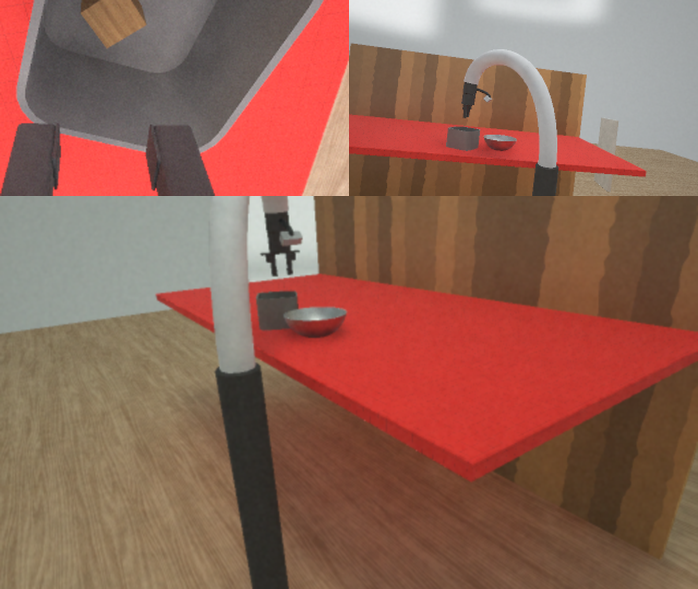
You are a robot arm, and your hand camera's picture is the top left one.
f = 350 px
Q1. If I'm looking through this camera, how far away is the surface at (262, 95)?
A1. 31.3 cm

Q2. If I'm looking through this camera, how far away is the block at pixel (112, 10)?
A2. 20.8 cm

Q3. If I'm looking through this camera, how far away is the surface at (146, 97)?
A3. 24.5 cm

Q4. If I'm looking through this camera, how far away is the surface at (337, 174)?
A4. 152.5 cm

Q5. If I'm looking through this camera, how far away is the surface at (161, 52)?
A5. 26.6 cm

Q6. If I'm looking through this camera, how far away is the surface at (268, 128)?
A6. 33.9 cm

